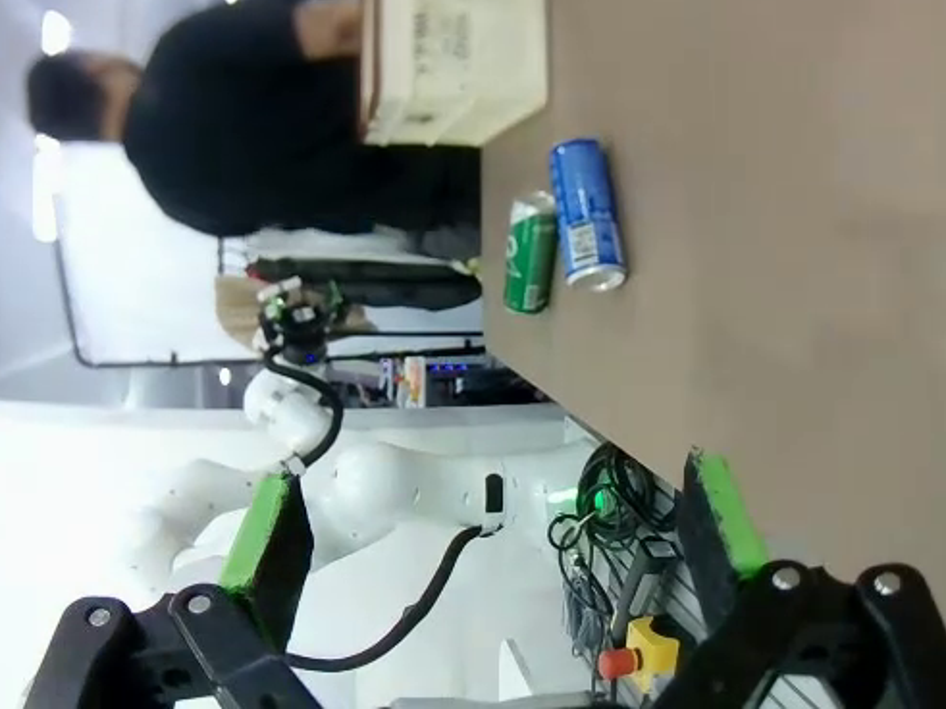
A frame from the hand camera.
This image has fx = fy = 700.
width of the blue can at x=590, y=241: 5.0 cm
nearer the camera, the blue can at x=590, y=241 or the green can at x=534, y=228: the blue can
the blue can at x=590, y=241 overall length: 13.6 cm
